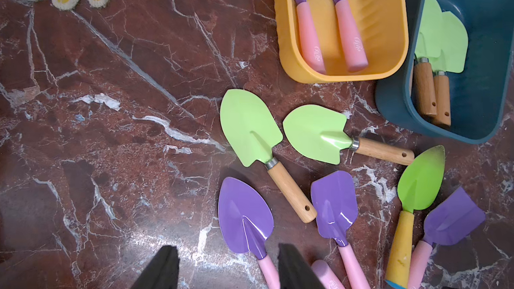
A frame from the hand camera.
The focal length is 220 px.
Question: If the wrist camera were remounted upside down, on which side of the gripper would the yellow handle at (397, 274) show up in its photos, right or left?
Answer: left

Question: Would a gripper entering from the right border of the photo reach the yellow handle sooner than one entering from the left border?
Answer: yes

